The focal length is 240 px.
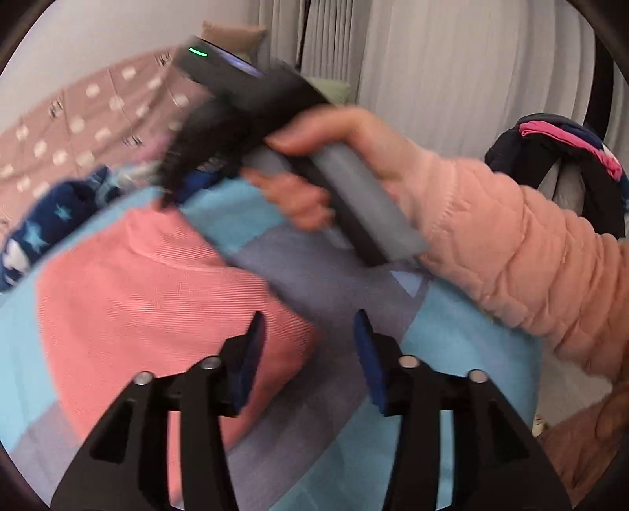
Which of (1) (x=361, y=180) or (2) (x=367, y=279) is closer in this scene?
(1) (x=361, y=180)

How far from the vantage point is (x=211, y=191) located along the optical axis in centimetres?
30.9

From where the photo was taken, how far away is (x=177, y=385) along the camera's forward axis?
2.62 inches

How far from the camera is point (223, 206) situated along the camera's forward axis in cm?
28.4

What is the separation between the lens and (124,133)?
62.1 centimetres

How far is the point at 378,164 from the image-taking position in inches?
5.30

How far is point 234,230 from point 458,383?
241 mm

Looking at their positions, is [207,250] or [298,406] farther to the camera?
[207,250]

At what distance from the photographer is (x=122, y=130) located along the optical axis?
61.6cm

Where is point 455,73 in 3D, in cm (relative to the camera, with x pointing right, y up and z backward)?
(59.1, 74.6, -64.8)

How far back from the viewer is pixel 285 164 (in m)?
0.135

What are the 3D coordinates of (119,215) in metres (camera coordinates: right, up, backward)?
(-0.278, 0.057, -0.264)

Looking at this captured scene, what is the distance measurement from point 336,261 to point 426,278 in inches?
3.61

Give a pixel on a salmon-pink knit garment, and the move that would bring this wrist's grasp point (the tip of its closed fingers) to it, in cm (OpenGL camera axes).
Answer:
[157, 299], offset (-12.4, -0.1, -3.3)

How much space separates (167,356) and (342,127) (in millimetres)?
185

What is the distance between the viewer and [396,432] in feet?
0.390

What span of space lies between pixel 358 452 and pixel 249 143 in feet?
0.661

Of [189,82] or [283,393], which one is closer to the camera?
[283,393]
